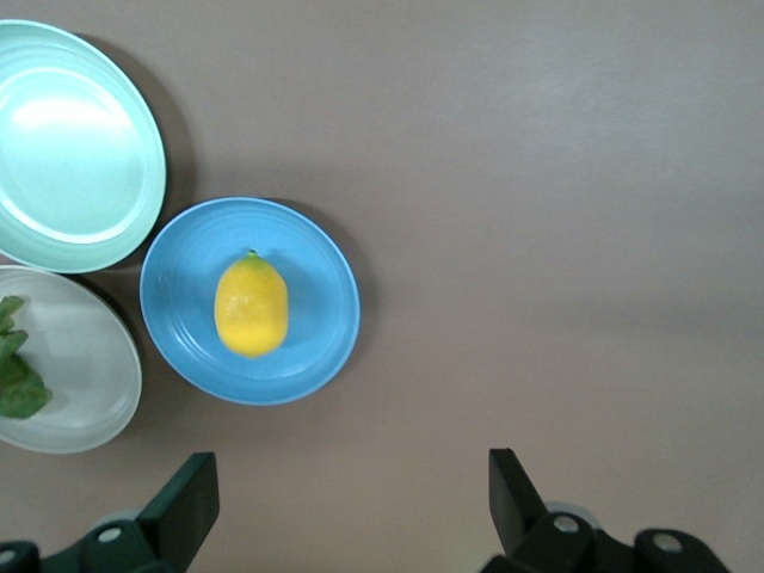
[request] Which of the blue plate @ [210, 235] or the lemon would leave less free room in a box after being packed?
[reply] the blue plate
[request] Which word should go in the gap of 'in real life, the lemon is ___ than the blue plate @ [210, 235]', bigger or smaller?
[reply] smaller
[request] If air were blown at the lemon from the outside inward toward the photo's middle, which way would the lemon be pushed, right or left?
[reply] right
